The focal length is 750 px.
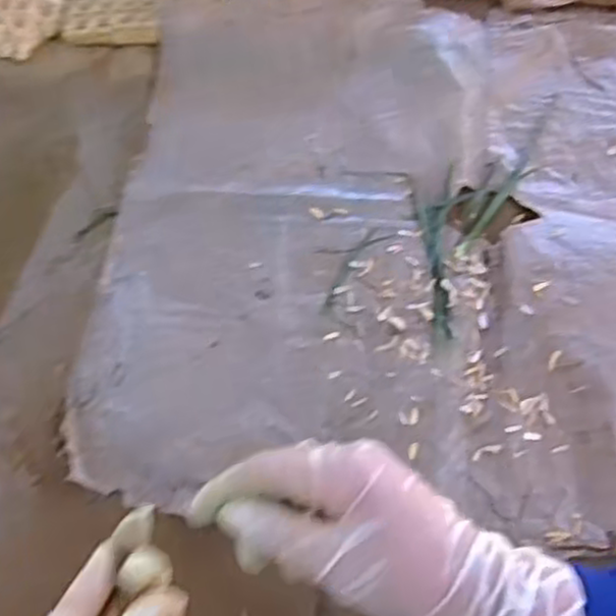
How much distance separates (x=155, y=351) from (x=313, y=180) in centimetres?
34.4

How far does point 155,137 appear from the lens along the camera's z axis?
1172 mm

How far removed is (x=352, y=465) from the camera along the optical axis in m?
0.320

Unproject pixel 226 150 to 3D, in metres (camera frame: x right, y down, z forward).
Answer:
(-0.125, -0.243, 1.126)

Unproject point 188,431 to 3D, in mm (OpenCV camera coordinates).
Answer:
(-143, 146, 902)

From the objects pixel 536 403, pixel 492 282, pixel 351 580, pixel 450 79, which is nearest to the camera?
pixel 351 580

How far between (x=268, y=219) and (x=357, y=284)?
16.6 centimetres

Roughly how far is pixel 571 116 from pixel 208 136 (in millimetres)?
558

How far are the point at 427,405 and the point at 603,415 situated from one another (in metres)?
0.199

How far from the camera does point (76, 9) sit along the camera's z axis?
1.256m

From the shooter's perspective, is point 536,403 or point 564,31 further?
point 564,31

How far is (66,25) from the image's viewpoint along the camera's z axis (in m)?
1.248

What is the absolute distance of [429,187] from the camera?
1063 mm

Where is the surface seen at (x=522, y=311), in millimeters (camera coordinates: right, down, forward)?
(263, 2, 918)

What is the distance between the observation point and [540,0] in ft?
4.012

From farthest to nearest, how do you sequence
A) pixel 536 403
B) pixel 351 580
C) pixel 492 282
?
pixel 492 282 > pixel 536 403 > pixel 351 580

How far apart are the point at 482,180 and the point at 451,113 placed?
12.3 cm

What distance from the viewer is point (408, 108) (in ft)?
3.726

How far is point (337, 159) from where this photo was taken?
1115 millimetres

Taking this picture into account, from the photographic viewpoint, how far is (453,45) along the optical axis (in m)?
1.173

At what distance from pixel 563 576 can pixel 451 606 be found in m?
0.051

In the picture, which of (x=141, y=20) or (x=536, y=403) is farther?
(x=141, y=20)

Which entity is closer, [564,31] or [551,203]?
[551,203]
